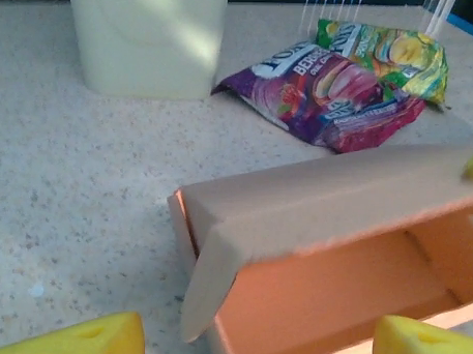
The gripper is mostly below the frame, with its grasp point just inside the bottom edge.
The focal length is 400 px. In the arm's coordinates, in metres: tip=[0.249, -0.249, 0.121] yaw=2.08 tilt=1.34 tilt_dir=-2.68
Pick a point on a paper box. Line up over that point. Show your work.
Paper box: at (335, 284)
Spot straight below the gripper: below the image
Offset right in the image ≈ 0.066 m
Offset up in the image ≈ 0.098 m
Image right, in the arm's axes = (cos(yaw), sin(yaw)) = (cos(2.08), sin(2.08)) = (-0.487, 0.873)
Image up, in the arm's axes = (-sin(yaw), cos(yaw)) = (-0.873, -0.487)
Move = offset right · image right + offset up · image up = 0.066 · (-0.487, 0.873) + 0.098 · (-0.873, -0.487) = (-0.118, 0.010) m
Target = tip + move = (0.249, -0.249) + (-0.118, 0.010) = (0.131, -0.239) m
Distance to move = √((-0.118)² + 0.010²) = 0.118 m
Already lined up (within 0.02 m)? 0.118 ≥ 0.02, so no
